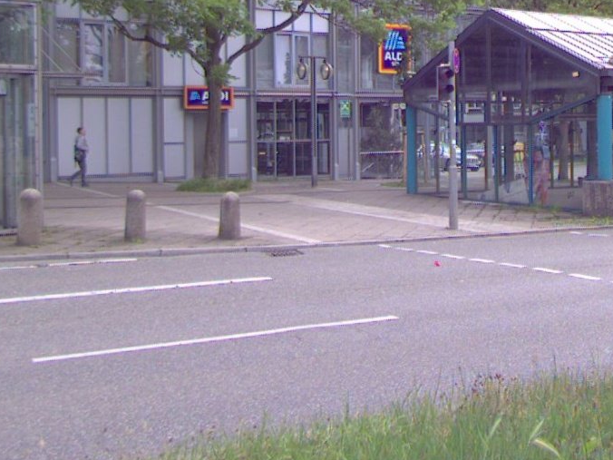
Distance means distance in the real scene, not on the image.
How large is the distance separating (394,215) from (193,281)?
7959 millimetres

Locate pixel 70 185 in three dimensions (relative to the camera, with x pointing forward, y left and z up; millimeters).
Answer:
(24180, 6021, 1143)

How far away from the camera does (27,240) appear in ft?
44.6

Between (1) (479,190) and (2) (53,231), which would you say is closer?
(2) (53,231)

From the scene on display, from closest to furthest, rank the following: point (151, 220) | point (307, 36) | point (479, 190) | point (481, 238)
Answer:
point (481, 238)
point (151, 220)
point (479, 190)
point (307, 36)

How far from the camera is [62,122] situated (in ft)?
94.9

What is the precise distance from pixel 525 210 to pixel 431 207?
6.82ft

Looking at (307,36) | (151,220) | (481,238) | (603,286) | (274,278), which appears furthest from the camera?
(307,36)

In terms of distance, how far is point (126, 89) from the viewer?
29738mm

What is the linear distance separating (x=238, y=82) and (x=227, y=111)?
1.05m

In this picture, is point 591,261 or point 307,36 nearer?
point 591,261

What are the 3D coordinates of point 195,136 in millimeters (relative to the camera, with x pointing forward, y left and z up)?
(31823, 3796, 3155)

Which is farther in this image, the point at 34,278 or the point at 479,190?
the point at 479,190

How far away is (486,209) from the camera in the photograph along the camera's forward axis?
18497mm

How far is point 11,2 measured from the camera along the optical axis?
48.7 ft

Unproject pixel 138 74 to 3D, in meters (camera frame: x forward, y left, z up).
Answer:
(30.02, 5.46, 4.92)

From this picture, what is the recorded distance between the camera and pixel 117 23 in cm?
2469

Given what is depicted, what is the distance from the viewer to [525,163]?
20.1 m

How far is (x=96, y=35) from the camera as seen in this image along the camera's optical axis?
29254mm

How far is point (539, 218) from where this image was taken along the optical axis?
16.6 m

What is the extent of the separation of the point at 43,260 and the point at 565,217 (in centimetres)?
950

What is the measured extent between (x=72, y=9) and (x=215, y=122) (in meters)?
6.02

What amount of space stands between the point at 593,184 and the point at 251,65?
16.6 meters
